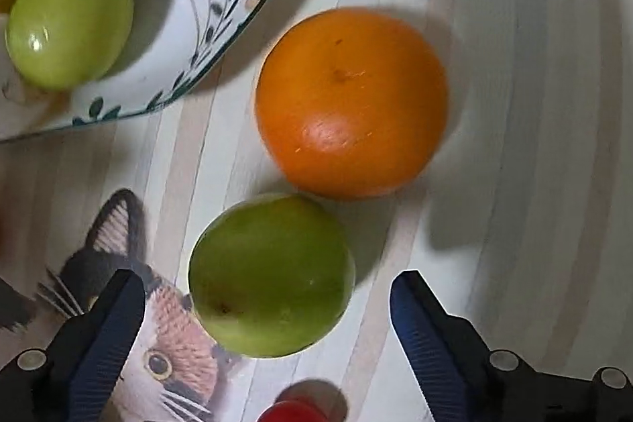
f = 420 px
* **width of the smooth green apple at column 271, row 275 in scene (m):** 0.050
